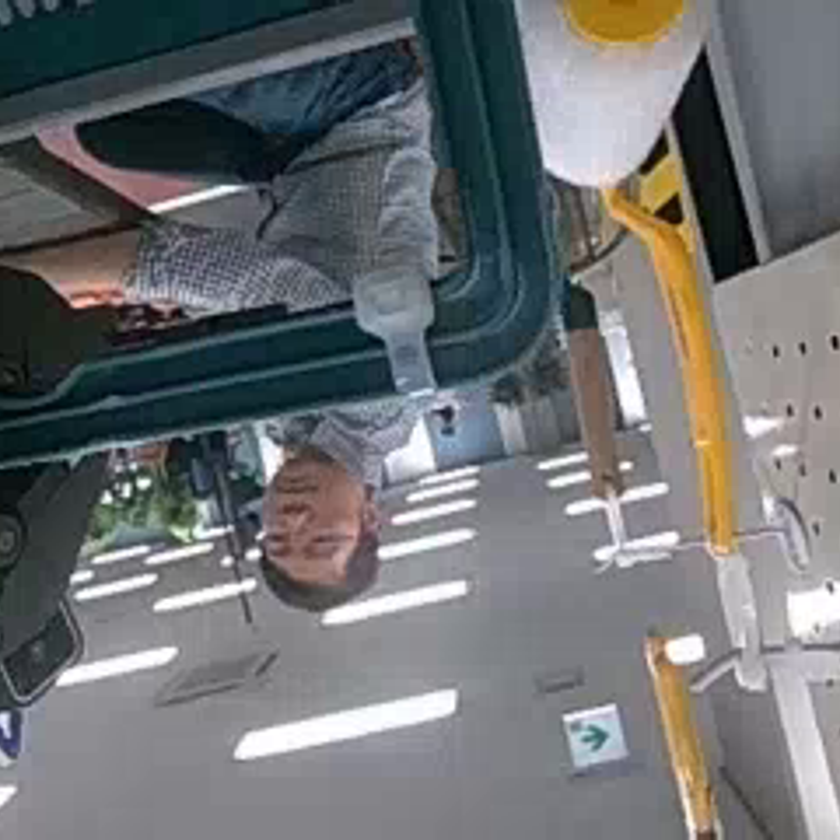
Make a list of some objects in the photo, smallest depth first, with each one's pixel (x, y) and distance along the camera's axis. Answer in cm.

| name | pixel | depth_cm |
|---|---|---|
| white paint roller | [607, 78] | 17.1 |
| ceiling light | [372, 719] | 384.7 |

